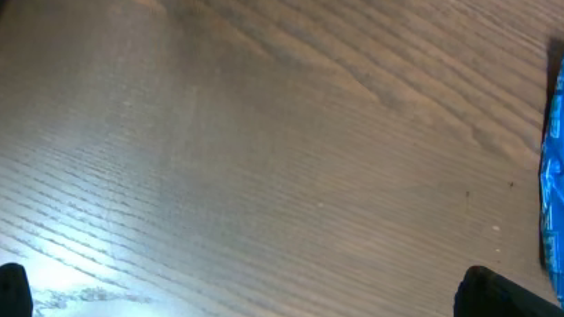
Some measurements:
The distance from the camera to pixel (94, 57) is 0.270 m.
Weighing pixel (208, 279) against pixel (51, 68) for camera distance, the nearer is pixel (51, 68).
The camera sees pixel (559, 150) at a depth of 0.364 m.
In camera coordinates, pixel (366, 37) has a depth of 0.320 m.
As far as I can tell, pixel (217, 11) is 0.288 m from the camera.
Along the camera's viewing axis, pixel (264, 64) is 0.301 m out.
